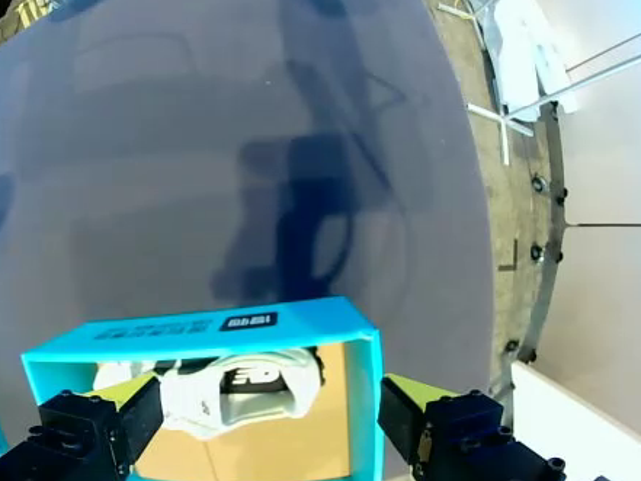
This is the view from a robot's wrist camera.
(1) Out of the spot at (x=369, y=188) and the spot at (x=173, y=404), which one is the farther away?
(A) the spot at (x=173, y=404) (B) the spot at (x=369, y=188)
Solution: B
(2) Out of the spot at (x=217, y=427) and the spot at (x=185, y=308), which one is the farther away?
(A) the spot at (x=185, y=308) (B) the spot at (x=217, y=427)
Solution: A
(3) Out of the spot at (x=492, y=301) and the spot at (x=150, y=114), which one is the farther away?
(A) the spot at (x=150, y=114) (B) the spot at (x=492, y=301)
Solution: B
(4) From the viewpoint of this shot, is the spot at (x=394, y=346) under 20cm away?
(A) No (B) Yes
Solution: A
